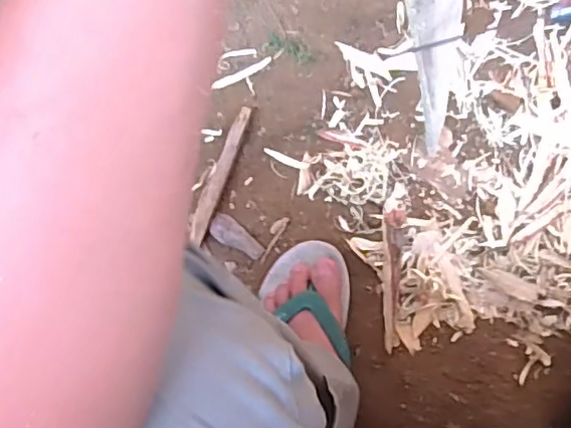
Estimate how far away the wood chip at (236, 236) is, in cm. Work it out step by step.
Opposite edges: (213, 219), (258, 259)
Physical size ≈ 6.8 cm
Size in the image = √((258 − 213)² + (259 − 219)²) = 60 px
Focal length ≈ 600 px
Depth = focal length × physical size / size in the image = 600 × 6.8 / 60 = 68.0 cm
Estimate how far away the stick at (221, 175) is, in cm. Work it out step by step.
Opposite edges: (246, 106), (192, 240)
Physical size ≈ 16.0 cm
Size in the image = √((246 − 192)² + (240 − 106)²) = 144 px
Depth = focal length × physical size / size in the image = 600 × 16.0 / 144 = 66.7 cm
